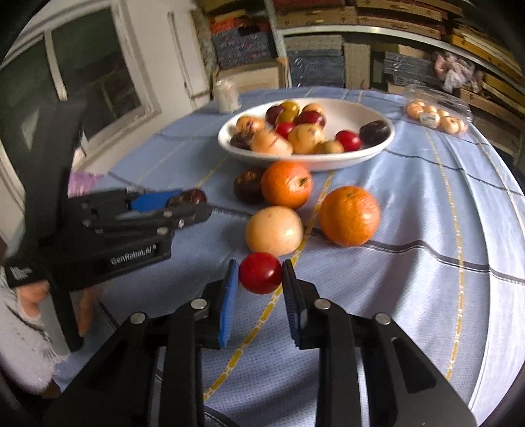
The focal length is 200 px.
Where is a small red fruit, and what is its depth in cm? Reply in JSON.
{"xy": [260, 273], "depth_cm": 11.0}
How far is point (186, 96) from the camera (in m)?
1.30
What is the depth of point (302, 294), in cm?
8.3
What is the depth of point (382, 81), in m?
0.95
